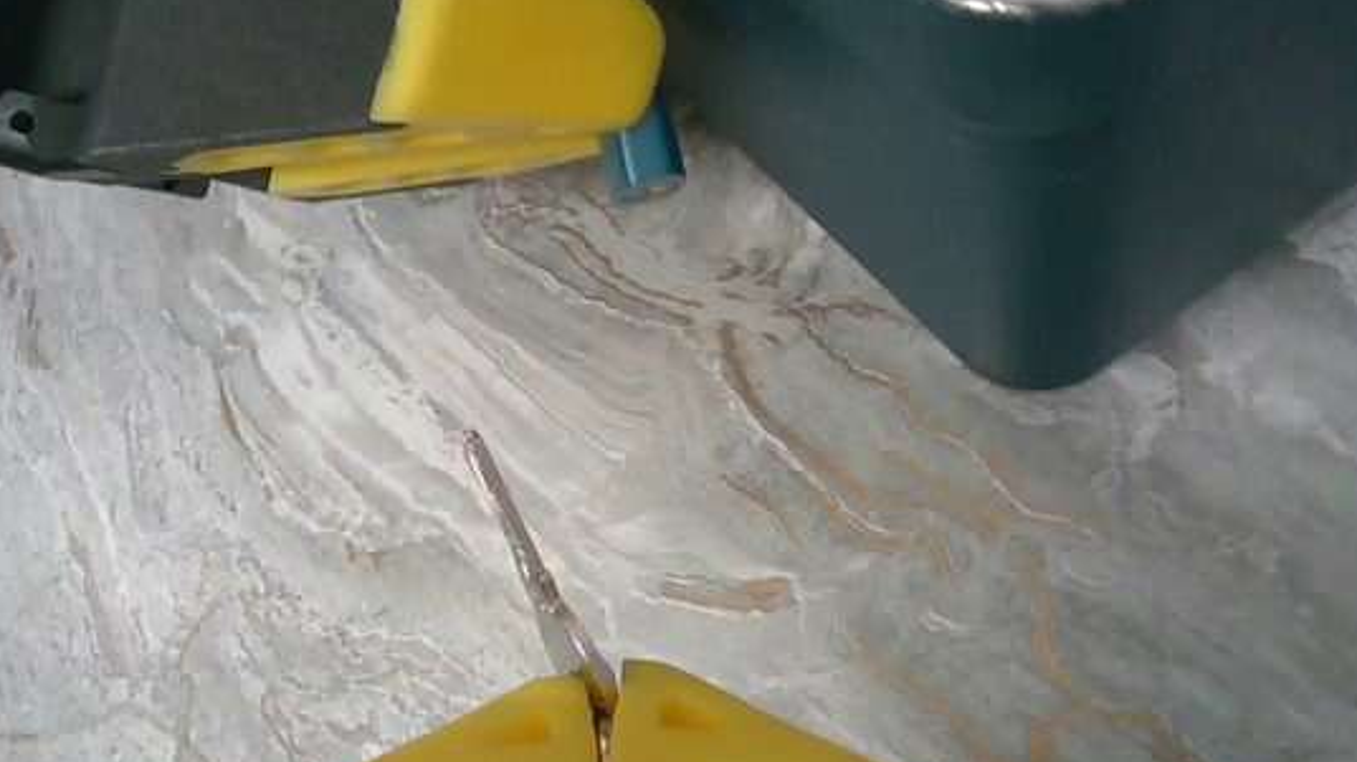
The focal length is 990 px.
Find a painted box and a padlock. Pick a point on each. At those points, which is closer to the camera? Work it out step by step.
Painted box: at (991, 72), depth ≈ 8.2 cm
Padlock: at (646, 148), depth ≈ 13.6 cm
Comparison: 8.2 < 13.6
Answer: painted box
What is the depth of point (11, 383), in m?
0.296
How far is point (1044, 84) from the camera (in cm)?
8.1
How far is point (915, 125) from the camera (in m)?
0.104
